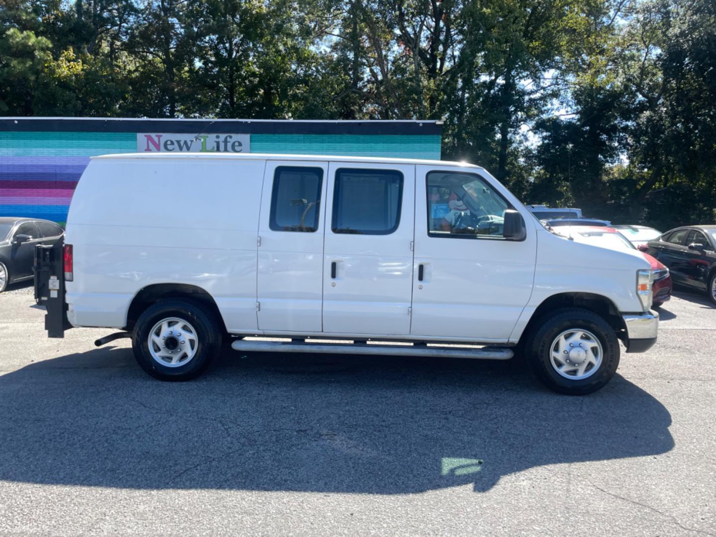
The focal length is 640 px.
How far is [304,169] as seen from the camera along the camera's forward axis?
6262mm

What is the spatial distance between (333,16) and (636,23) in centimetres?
1315

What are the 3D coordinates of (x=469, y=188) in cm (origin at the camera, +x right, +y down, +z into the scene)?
(108, -78, 619)

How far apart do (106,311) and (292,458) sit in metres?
2.79

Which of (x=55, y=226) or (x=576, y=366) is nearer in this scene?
(x=576, y=366)

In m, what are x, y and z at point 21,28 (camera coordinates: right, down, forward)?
(-13.37, -9.55, 25.31)

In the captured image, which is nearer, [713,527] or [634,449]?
[713,527]

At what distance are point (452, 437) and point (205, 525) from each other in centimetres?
212

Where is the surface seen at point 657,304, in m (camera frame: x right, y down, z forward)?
(5.09, 0.61, 10.84)

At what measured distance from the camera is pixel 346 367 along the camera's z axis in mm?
7039

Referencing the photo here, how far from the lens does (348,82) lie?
2773cm

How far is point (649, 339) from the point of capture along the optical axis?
6086 millimetres

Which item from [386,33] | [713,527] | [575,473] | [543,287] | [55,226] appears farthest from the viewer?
[386,33]

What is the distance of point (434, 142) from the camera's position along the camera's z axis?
16.2 m

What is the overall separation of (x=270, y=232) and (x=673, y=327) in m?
6.74

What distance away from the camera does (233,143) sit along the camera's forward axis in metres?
16.6

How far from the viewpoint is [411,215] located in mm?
6113

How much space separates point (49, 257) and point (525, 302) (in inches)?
187

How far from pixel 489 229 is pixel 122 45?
27.8 meters

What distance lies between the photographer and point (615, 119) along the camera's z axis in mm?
27734

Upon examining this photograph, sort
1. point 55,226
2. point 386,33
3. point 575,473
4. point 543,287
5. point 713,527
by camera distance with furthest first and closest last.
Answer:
point 386,33, point 55,226, point 543,287, point 575,473, point 713,527

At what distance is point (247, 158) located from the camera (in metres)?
6.27

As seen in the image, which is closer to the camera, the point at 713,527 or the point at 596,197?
the point at 713,527
